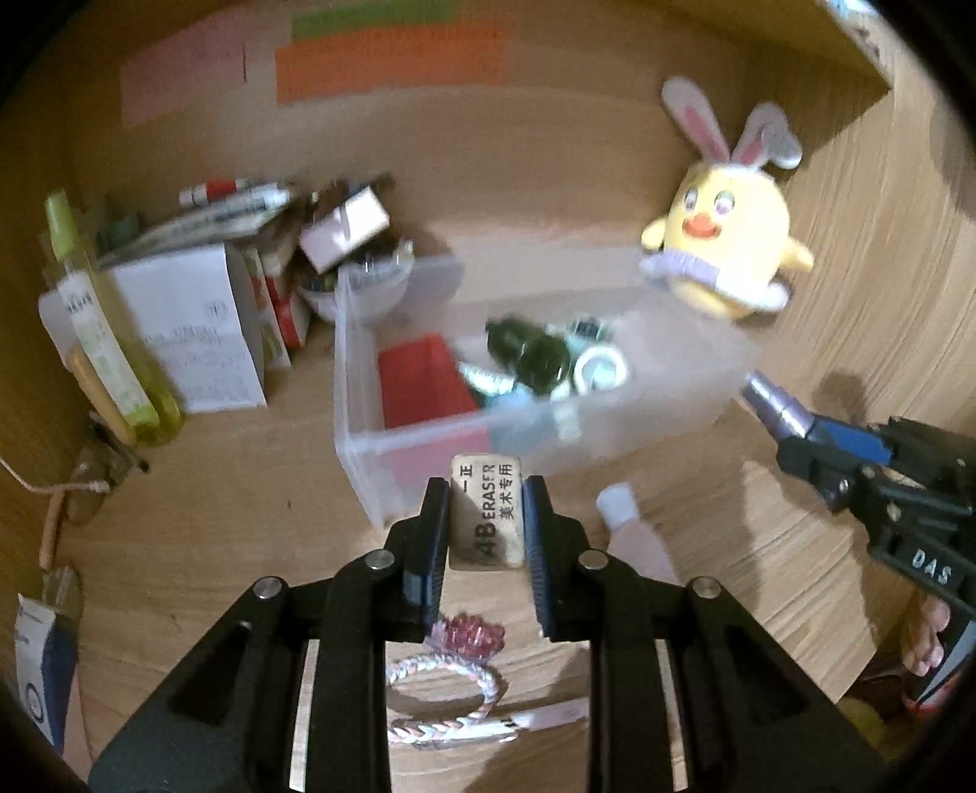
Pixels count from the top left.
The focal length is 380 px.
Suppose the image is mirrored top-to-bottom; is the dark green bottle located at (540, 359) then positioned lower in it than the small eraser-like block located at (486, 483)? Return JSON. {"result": "yes"}
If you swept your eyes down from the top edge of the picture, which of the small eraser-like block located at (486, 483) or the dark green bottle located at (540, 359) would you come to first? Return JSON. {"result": "the dark green bottle"}
